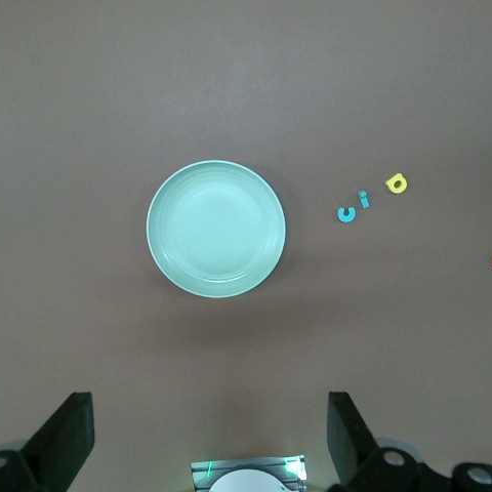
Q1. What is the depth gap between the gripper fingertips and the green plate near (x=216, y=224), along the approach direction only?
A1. 42.6 centimetres.

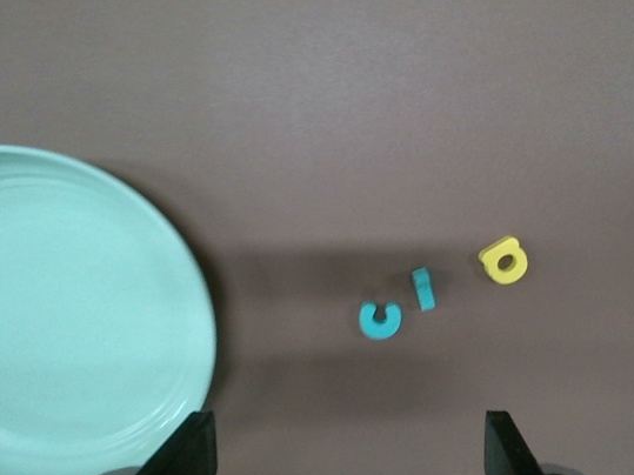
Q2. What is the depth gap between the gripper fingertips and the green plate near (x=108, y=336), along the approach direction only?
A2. 10.0 centimetres.

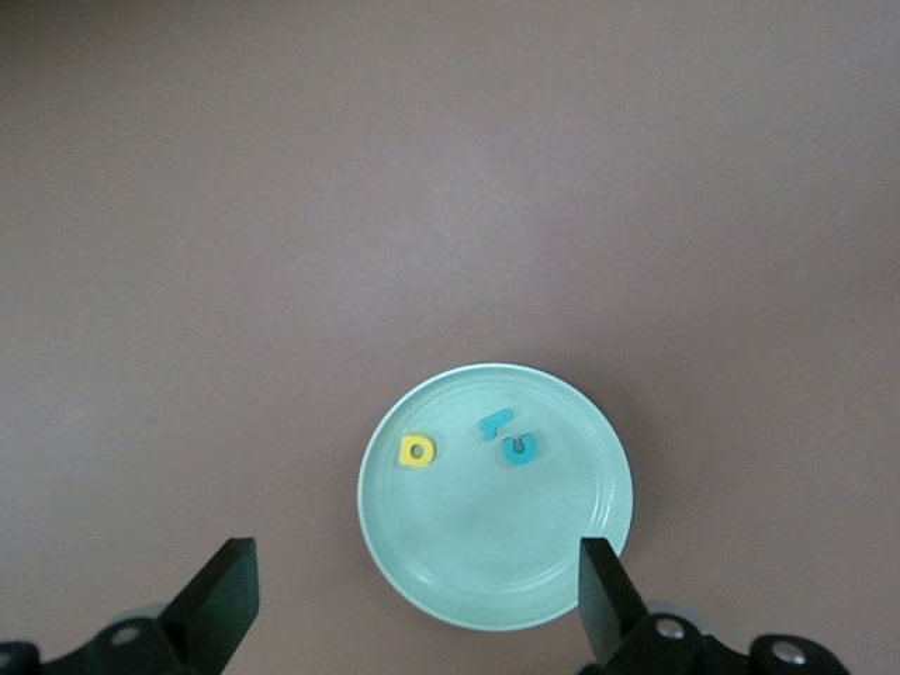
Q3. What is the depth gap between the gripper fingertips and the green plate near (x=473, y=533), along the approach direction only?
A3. 24.3 centimetres.

